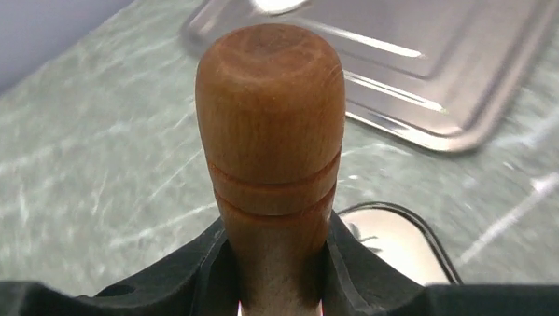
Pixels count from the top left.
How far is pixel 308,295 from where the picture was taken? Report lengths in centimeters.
11.5 centimeters or so.

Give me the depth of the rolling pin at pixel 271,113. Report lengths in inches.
Approximately 2.8 inches.

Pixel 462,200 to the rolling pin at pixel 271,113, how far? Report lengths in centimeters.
Just about 26.0 centimeters.

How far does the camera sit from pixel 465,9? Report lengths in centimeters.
The depth is 37.1 centimeters.

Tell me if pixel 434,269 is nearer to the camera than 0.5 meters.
Yes

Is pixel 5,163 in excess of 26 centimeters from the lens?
Yes

